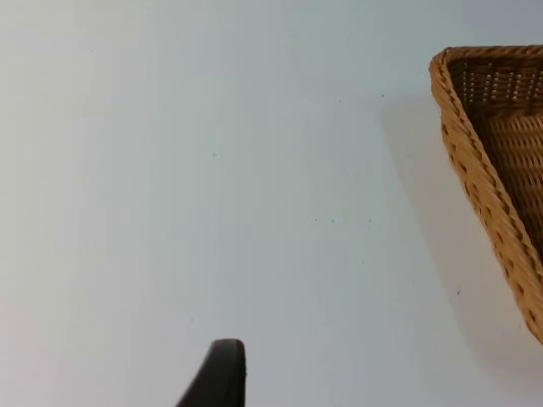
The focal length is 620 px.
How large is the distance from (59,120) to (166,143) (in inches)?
3.97

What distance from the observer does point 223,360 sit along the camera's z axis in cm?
10.3

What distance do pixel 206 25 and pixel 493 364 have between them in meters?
0.447

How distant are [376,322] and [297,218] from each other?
0.107 metres

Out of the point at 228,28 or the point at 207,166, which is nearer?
the point at 207,166

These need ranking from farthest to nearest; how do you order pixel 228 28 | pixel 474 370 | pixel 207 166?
pixel 228 28 > pixel 207 166 > pixel 474 370

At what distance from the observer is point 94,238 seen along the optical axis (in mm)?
476

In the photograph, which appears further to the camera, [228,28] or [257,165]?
[228,28]

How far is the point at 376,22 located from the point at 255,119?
0.215 metres

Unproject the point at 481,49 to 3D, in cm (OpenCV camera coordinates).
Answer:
(18.7, -13.8, 56.6)

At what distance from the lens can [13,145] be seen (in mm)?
534

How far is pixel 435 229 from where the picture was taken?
0.506m

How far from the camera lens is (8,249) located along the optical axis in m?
0.463

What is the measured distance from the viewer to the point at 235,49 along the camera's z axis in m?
0.651

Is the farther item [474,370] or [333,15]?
[333,15]

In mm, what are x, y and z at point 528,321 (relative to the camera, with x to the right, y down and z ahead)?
(180, 83, 446)

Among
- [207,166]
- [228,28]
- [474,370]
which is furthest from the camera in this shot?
[228,28]

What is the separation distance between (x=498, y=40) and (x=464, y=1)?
78 mm

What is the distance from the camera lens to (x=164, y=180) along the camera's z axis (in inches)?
20.51

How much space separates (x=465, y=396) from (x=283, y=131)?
27.4cm

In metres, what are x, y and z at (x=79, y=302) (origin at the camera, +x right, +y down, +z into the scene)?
(-0.135, 0.070, 0.438)

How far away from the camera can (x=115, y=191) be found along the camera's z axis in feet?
1.670

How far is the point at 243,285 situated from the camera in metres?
0.458
